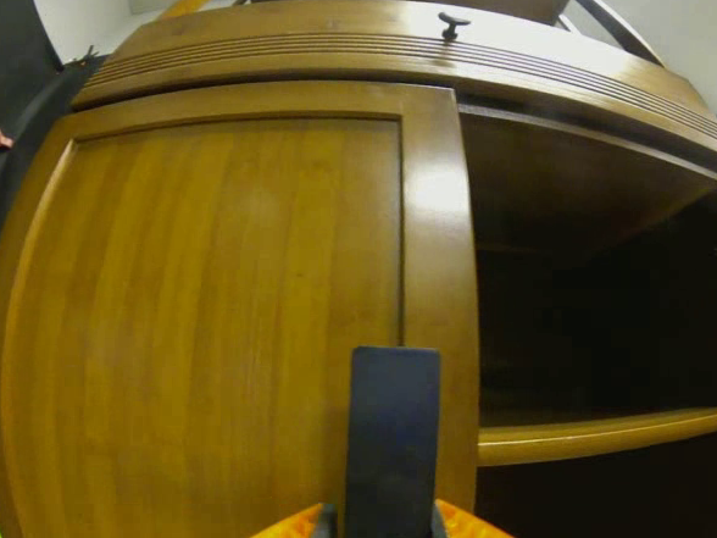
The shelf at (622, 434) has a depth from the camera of 16.0 centimeters.
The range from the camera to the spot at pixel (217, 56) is 23.4 centimeters.
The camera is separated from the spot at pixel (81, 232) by 17.7 centimeters.
